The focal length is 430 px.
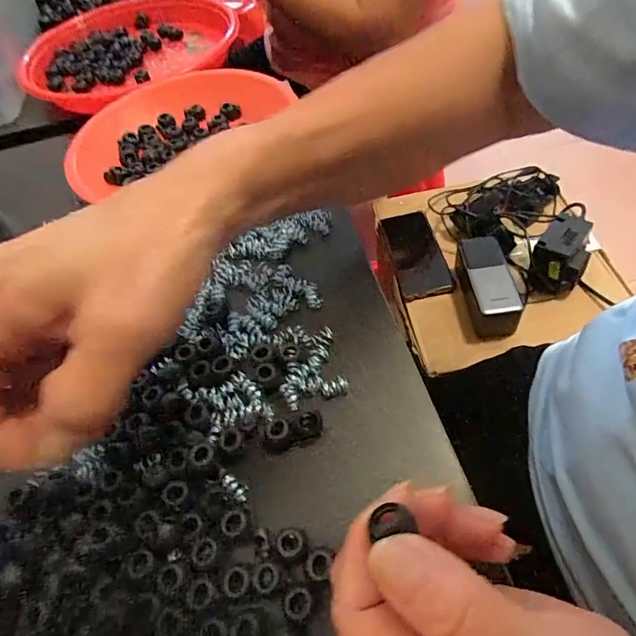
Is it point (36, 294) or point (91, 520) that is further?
point (91, 520)

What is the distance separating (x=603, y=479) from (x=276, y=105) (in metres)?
0.42

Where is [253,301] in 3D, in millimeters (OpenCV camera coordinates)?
(-41, -11, 285)

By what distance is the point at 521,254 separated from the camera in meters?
0.61

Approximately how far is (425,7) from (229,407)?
0.71 metres

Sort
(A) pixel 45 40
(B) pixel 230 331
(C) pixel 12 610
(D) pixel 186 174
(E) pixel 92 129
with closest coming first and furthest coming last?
(D) pixel 186 174, (C) pixel 12 610, (B) pixel 230 331, (E) pixel 92 129, (A) pixel 45 40

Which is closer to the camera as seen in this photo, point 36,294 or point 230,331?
point 36,294

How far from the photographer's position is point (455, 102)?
24.1 cm

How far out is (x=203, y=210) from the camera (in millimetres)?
170

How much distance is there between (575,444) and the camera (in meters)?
0.30

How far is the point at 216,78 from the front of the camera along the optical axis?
42.4 cm

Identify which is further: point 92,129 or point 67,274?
point 92,129

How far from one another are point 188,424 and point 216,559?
7.0cm

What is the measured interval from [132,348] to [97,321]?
14 mm

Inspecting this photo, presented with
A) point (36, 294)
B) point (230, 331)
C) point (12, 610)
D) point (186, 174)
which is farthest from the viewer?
point (230, 331)

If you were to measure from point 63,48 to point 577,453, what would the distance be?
2.300ft

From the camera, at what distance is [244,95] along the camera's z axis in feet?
1.37

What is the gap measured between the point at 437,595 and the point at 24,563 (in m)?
0.19

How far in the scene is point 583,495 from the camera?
287mm

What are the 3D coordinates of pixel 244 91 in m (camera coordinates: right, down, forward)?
(-0.069, -0.215, 0.416)

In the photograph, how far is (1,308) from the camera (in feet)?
0.47

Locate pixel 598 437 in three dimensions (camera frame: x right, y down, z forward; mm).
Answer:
(197, 84, 288)

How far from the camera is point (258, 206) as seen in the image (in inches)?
7.68
